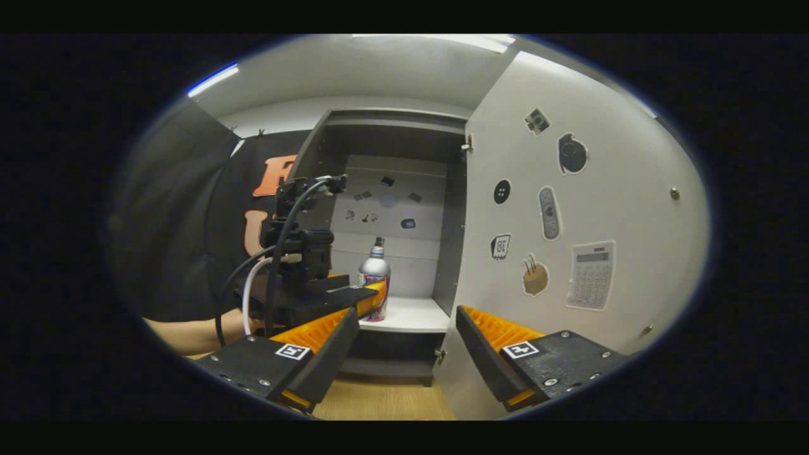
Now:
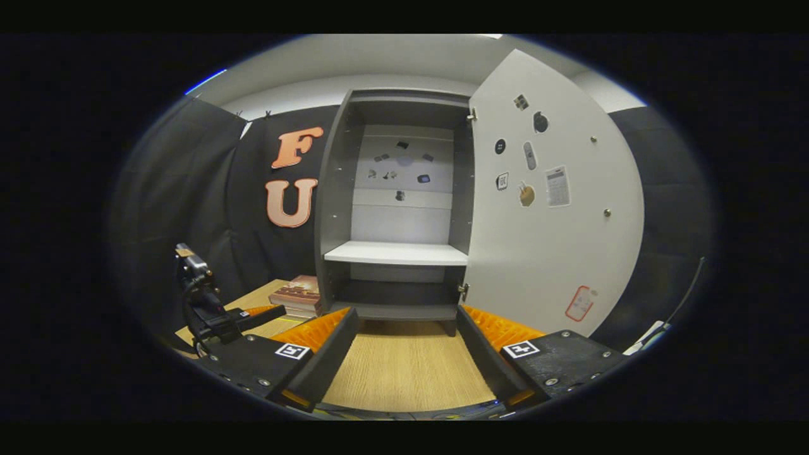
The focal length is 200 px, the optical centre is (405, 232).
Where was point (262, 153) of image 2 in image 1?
[247, 177]
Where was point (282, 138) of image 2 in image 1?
[268, 162]
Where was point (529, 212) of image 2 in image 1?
[534, 302]
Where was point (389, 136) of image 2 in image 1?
[373, 169]
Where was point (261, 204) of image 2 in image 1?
[240, 233]
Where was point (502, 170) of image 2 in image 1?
[502, 230]
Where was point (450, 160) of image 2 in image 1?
[441, 201]
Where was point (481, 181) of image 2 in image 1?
[472, 237]
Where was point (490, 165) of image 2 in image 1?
[486, 219]
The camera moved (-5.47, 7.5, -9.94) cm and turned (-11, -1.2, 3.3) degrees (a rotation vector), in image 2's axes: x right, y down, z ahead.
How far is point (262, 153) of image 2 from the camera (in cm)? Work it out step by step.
In image 1: (247, 177)
Lens distortion: too large to triangulate
Estimated depth ≈ 76.7 cm
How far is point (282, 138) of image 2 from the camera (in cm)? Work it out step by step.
In image 1: (268, 162)
Lens distortion: too large to triangulate
Estimated depth ≈ 77.8 cm
